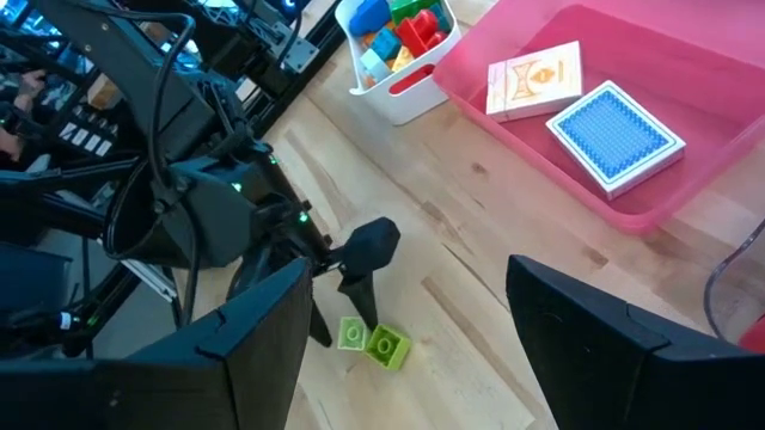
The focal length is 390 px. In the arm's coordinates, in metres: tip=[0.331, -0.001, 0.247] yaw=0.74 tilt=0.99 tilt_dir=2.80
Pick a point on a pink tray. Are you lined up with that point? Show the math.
Pink tray: pixel (669, 96)
Spot straight below the gripper: (592, 361)
Offset right in the image ≈ 0.109 m
Offset up in the image ≈ 0.210 m
Image right, in the arm's axes = (cos(yaw), sin(yaw)) = (cos(0.74), sin(0.74)) = (0.738, 0.674)
Image up, in the arm's axes = (-sin(yaw), cos(yaw)) = (-0.674, 0.738)
Move = offset right * image right + offset up * image up = 0.109 * (0.738, 0.674) + 0.210 * (-0.674, 0.738) = (-0.061, 0.228) m
Target = tip + move = (0.331, -0.001) + (-0.061, 0.228) = (0.270, 0.227) m
Distance to move = sqrt((-0.061)^2 + 0.228^2) = 0.236 m
Lined up (within 0.02 m)? 0.236 >= 0.02, so no
